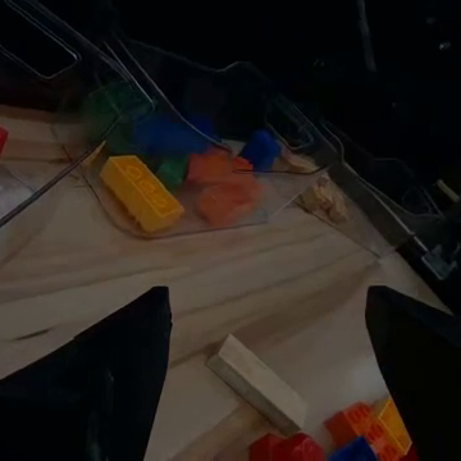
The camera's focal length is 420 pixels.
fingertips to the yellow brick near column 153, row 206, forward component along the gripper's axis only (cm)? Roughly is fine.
roughly 22 cm
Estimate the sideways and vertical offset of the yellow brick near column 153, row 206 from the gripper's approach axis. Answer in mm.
left by 76 mm / down by 36 mm
